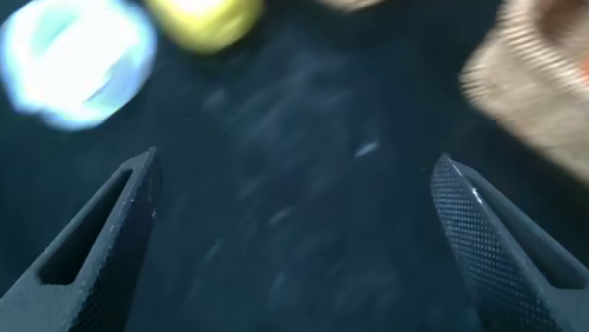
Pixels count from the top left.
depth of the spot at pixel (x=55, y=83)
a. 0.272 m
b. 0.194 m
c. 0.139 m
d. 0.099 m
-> a
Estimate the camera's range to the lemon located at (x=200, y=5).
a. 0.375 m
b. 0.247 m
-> b
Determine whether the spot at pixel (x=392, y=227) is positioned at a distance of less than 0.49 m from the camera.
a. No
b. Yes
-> b
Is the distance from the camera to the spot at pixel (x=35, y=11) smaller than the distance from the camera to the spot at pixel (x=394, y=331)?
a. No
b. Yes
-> a
